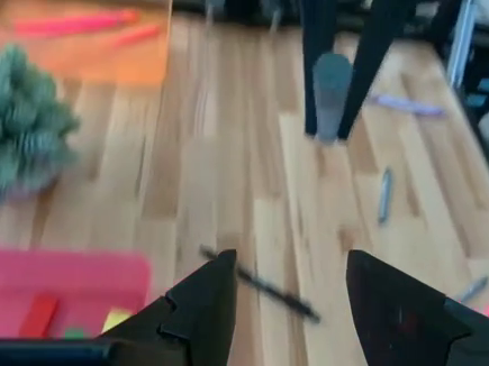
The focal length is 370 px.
**The red eraser seen at column 36, row 321: left or right of the hand?**
It's left for the red eraser seen at column 36, row 321.

**By how much should the gripper move forward to bring its tips level with the red eraser seen at column 36, row 321? Report lengths in mm.**
About 173 mm, forward only.

